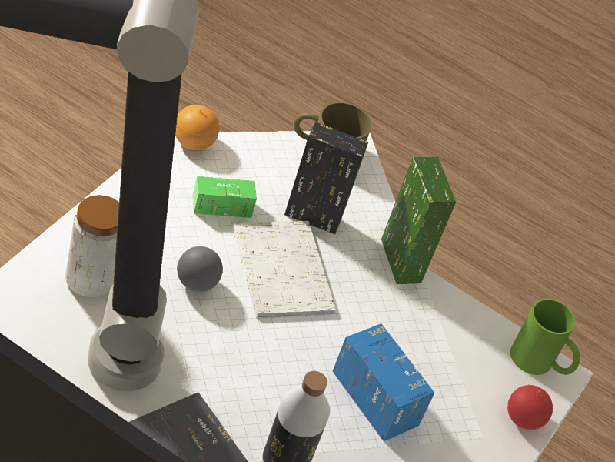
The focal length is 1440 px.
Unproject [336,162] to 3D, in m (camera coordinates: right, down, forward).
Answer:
(0.043, -0.102, 2.137)

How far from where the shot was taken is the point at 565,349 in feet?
11.29

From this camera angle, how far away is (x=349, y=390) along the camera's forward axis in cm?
203.0

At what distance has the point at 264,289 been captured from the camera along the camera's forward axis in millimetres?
2116

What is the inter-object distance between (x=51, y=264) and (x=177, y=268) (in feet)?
0.59

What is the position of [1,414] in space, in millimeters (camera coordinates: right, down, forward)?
(-349, 209, 1642)

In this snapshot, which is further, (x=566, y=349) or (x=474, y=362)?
(x=566, y=349)

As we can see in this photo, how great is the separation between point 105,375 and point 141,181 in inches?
14.17

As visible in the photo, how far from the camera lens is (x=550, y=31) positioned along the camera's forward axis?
4290mm

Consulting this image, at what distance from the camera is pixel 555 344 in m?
2.08

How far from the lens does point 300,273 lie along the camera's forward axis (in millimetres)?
2154

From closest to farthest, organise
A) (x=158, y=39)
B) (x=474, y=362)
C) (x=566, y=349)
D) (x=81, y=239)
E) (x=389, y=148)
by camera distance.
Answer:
(x=158, y=39)
(x=81, y=239)
(x=474, y=362)
(x=566, y=349)
(x=389, y=148)

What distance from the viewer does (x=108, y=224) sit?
1.95 meters

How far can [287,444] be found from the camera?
184.3cm

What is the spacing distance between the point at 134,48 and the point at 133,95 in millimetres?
87

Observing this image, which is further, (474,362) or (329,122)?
(329,122)

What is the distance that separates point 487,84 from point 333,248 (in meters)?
1.95
